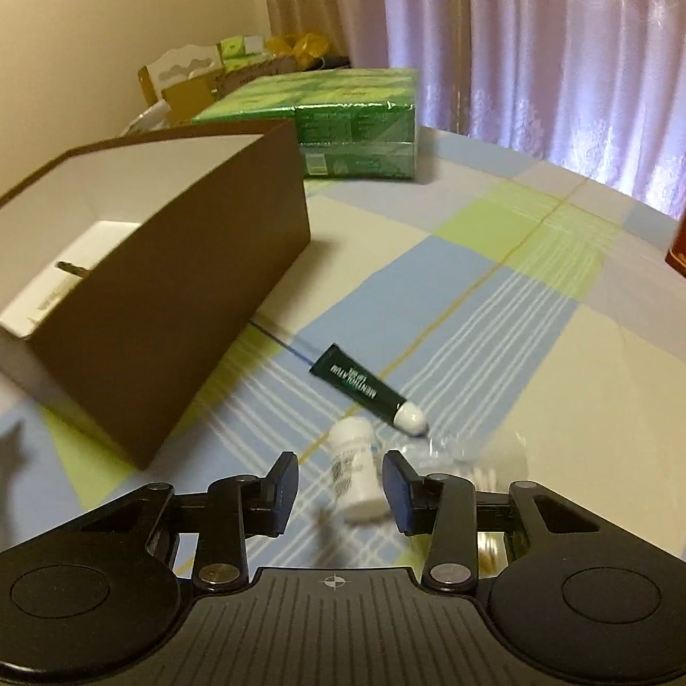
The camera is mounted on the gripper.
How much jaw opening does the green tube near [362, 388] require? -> 1.9 cm
